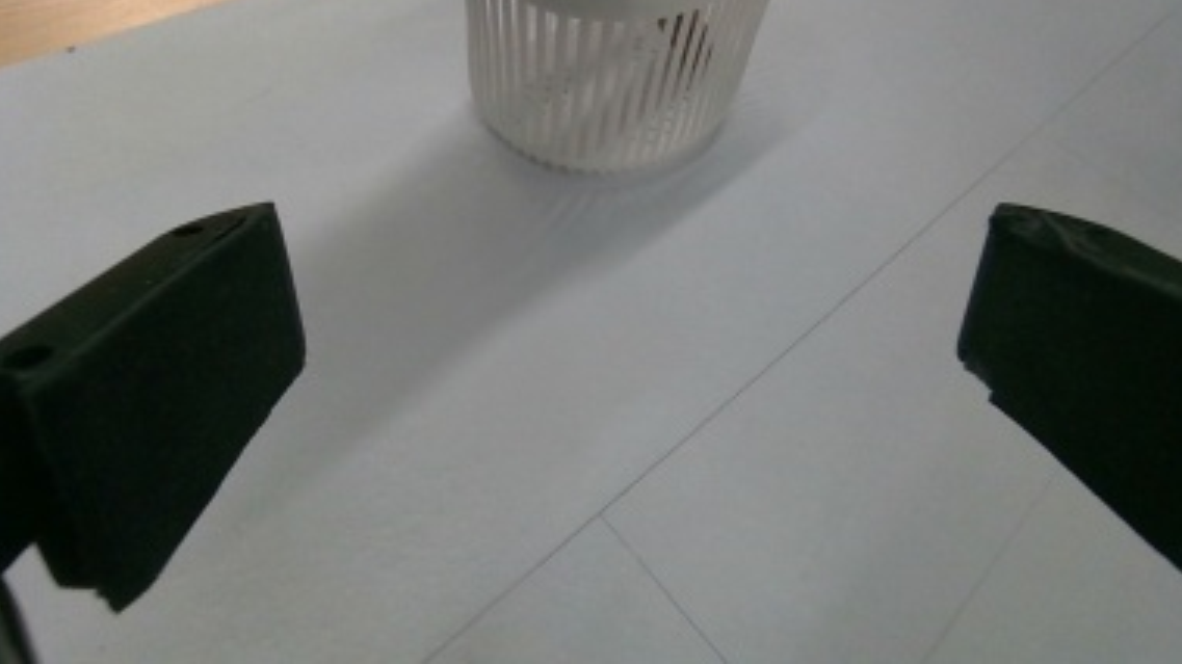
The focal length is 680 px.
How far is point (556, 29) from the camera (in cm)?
22.4
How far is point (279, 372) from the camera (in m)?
0.084
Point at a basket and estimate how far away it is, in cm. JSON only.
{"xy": [609, 63], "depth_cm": 23.5}
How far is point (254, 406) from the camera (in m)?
0.079
